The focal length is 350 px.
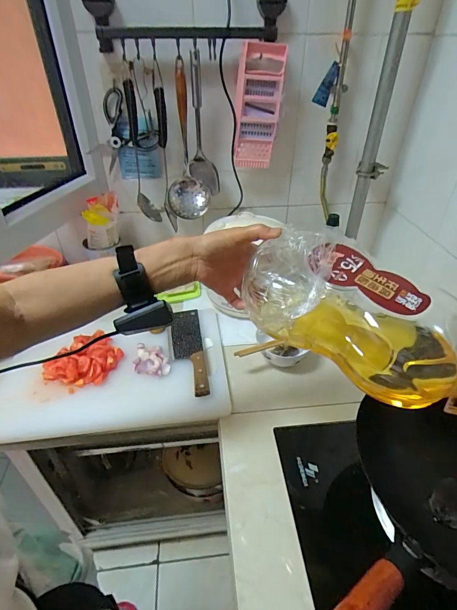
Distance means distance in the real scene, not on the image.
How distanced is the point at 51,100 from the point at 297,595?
1.164 m

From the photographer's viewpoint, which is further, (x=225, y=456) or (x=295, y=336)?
(x=225, y=456)

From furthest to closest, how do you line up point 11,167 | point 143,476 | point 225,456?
point 143,476 → point 11,167 → point 225,456

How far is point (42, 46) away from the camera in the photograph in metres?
0.814

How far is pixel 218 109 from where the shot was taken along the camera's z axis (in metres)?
0.872

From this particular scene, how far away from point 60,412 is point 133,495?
2.359ft

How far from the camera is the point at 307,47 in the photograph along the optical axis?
0.803m

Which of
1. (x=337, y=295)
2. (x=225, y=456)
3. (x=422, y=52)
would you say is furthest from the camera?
(x=422, y=52)

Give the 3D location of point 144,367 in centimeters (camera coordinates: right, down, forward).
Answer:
(-18.7, 13.8, 76.9)

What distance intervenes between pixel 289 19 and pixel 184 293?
71.0 cm

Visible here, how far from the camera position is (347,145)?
105.6cm

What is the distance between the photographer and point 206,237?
1.396 feet

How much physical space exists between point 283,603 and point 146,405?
40.1 centimetres

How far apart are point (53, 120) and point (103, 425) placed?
0.817m

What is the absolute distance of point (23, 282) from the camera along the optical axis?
38.5cm

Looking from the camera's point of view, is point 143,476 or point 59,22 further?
point 143,476

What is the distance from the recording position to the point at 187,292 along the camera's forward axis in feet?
3.372

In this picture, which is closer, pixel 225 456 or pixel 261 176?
pixel 225 456

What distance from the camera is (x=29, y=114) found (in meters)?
0.963

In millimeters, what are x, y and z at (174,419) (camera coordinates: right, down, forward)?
(-108, 228, 694)

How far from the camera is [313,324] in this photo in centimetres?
39.2

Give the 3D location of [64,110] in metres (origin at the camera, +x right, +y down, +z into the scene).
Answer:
(-0.428, -0.507, 0.905)

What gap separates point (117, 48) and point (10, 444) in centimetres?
89.4
